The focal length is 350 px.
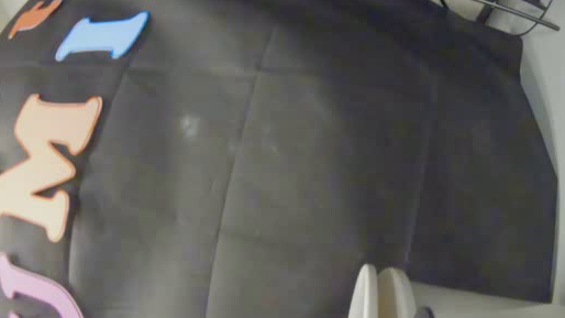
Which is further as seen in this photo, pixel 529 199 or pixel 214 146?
pixel 214 146

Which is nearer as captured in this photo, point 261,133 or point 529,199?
point 529,199

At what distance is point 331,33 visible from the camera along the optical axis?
681 mm

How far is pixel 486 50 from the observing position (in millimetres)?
655

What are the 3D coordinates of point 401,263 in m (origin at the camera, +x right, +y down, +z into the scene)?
(0.182, 0.189, 0.511)

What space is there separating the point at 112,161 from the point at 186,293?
1.176 ft

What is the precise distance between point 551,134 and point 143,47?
951mm

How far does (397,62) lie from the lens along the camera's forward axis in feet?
2.077

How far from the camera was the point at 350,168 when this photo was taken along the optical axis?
574 millimetres

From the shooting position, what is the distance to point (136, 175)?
27.21 inches

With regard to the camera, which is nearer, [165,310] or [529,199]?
[529,199]

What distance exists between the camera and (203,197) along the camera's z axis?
630 millimetres

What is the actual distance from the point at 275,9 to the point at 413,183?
531mm

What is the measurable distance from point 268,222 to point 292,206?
0.052 metres

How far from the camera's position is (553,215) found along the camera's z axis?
0.456m

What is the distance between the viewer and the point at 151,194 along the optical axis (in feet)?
2.193

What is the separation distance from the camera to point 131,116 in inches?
29.13

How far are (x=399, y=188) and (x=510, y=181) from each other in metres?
0.195

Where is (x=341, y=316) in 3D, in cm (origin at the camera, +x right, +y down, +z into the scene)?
(8.1, 29.0, 51.9)

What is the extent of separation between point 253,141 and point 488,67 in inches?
19.58

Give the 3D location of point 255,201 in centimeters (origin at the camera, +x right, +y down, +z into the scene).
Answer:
(-4.7, 8.0, 60.0)
